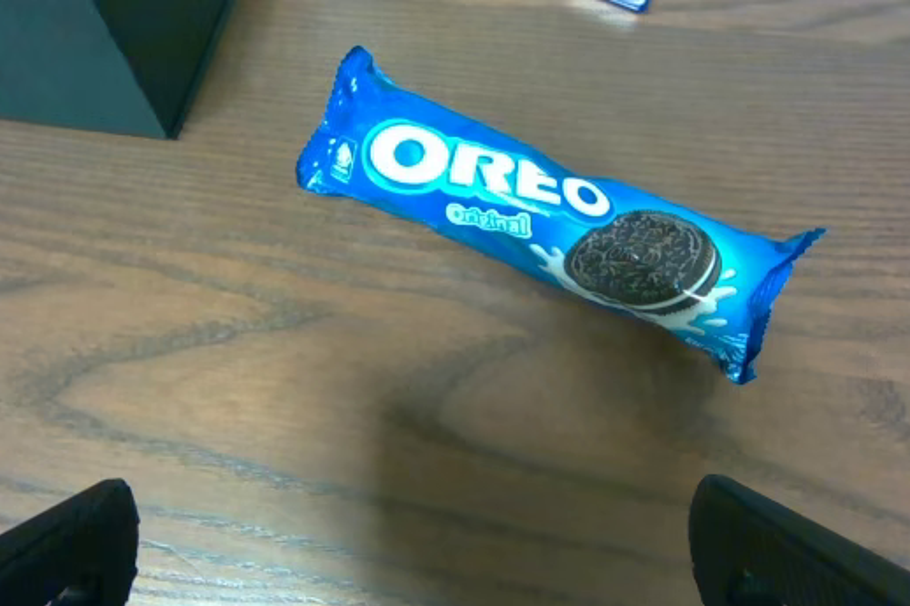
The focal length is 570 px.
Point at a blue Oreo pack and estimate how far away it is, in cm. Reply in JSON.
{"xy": [657, 262], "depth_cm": 18.5}
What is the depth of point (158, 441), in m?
0.202
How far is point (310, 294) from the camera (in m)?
0.225
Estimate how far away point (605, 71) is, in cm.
27.1
